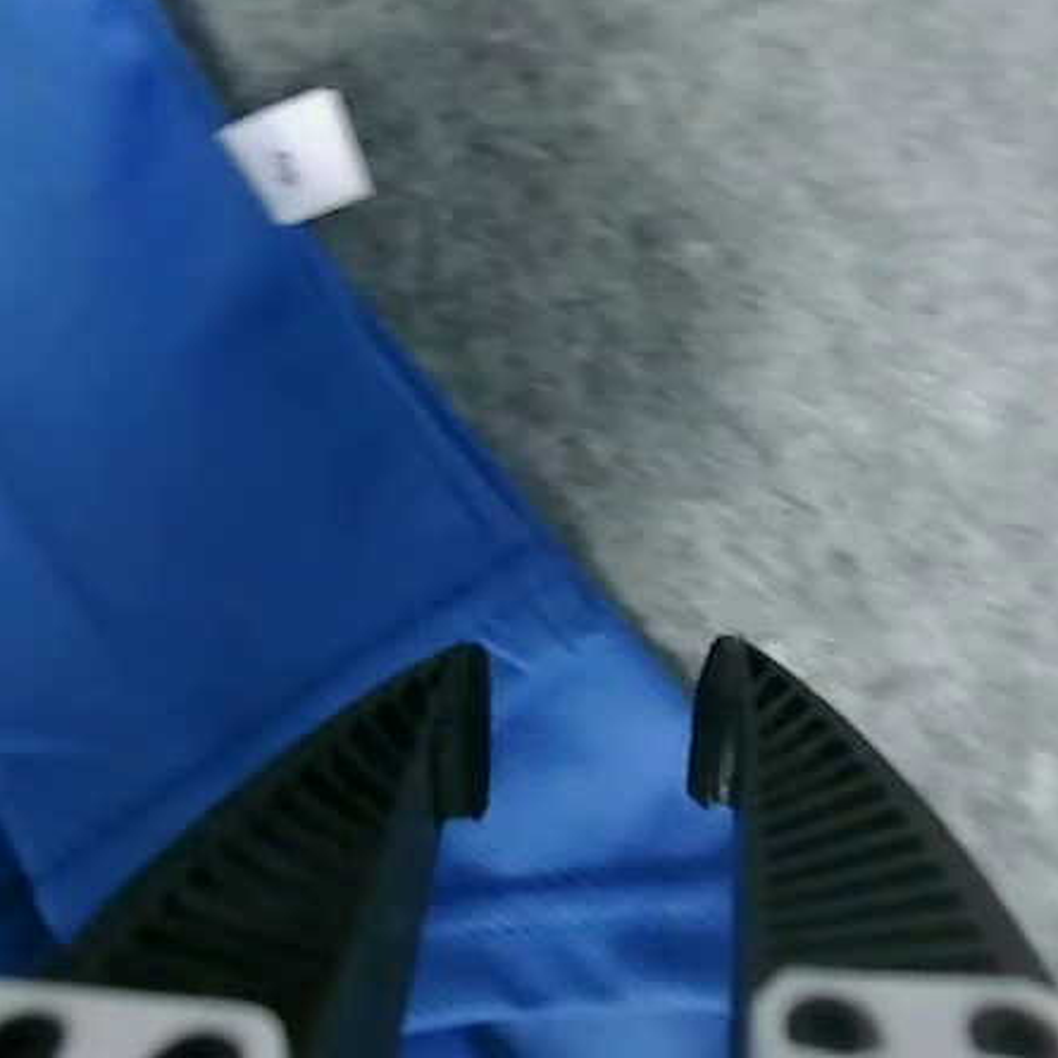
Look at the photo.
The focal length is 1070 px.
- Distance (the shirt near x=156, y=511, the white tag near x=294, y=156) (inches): 2.2
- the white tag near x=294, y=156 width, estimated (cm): 1.7
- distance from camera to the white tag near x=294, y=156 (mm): 160
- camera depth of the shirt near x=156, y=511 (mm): 154
